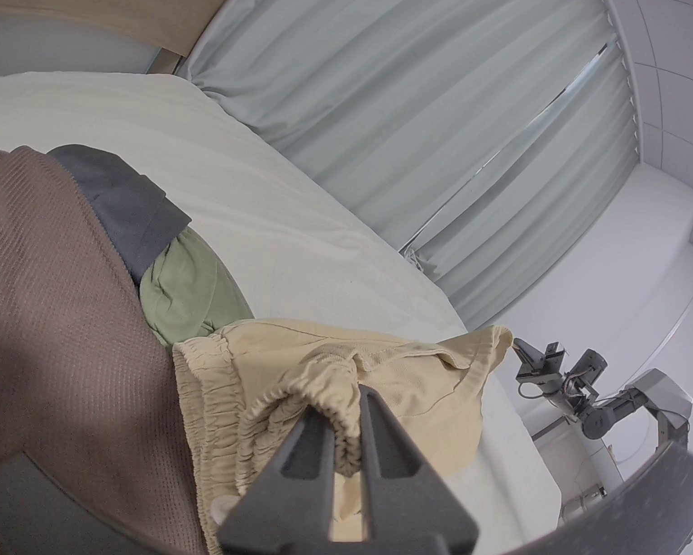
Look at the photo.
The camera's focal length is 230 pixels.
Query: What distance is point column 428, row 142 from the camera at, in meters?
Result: About 1.009 m from the camera.
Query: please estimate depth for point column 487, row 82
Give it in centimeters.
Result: 82.8 cm, roughly.
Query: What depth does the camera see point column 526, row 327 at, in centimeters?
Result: The camera is 175.2 cm from point column 526, row 327.
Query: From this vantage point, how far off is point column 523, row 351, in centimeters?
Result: Depth: 35.2 cm.
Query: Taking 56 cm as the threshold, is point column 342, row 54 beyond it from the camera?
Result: Yes.
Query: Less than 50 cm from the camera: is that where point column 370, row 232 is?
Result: No.
